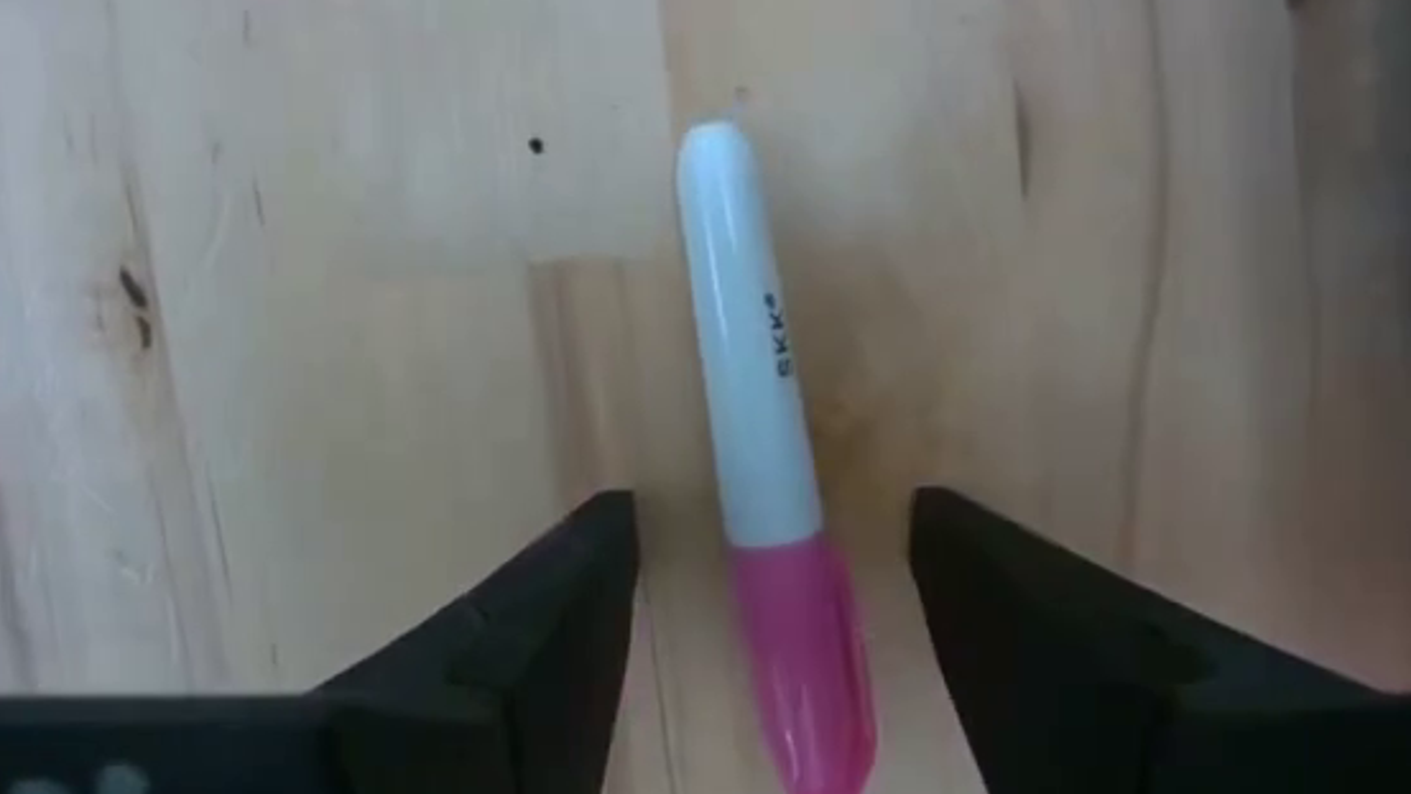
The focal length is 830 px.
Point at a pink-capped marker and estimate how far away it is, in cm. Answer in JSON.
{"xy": [797, 601], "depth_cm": 9.0}
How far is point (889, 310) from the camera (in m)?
0.094
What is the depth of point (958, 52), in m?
0.093
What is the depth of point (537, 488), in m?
0.098
